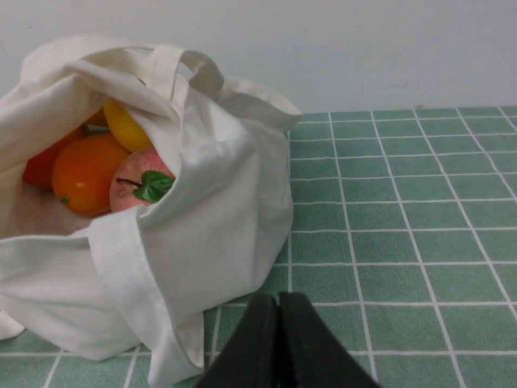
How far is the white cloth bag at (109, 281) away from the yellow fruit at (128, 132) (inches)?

roughly 7.0 inches

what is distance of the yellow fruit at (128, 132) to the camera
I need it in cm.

roughly 37.3 centimeters

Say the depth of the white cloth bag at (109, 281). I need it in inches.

roughly 8.8 inches

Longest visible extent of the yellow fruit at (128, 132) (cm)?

roughly 4.2 centimeters

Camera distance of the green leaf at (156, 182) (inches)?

roughly 13.5 inches

